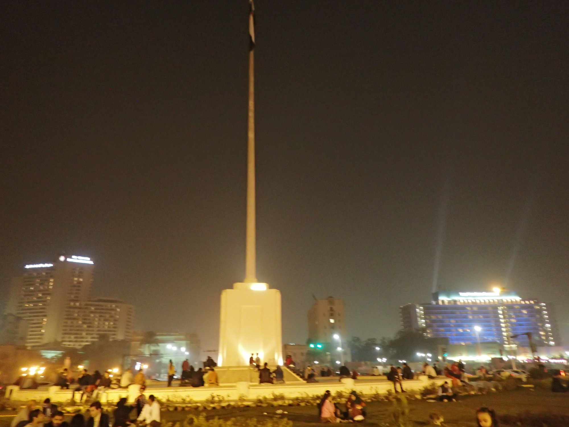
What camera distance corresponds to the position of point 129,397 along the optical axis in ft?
49.0

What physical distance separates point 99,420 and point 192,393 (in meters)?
6.46

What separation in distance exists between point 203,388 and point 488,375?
17092mm

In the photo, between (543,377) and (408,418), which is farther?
(543,377)

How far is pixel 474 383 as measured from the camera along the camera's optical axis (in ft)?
68.0

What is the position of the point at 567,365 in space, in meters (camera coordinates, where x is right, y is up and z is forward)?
(32.12, -17.28, 49.66)

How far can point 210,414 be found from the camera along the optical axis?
13820mm

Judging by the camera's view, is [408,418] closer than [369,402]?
Yes

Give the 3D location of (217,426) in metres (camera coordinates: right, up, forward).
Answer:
(-1.54, -4.89, 10.05)

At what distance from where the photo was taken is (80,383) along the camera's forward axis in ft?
54.9

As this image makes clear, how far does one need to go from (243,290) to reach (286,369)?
15.6 feet

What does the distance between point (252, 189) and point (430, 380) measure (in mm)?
14097

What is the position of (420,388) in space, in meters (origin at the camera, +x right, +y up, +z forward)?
(5.69, -7.34, 18.34)

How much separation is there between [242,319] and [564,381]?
50.0ft

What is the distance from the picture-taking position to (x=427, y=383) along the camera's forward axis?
1862 cm

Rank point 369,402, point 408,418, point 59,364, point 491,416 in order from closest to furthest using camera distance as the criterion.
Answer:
point 491,416 < point 408,418 < point 369,402 < point 59,364

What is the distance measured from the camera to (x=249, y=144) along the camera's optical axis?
27156 mm

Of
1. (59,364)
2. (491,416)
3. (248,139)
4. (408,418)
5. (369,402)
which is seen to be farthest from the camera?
(59,364)

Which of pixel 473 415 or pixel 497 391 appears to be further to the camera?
pixel 497 391

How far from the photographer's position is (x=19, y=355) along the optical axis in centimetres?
5822

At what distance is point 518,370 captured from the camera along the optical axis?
2833 cm

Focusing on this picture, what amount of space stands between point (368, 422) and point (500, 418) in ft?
11.6

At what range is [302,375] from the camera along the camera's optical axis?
23438mm
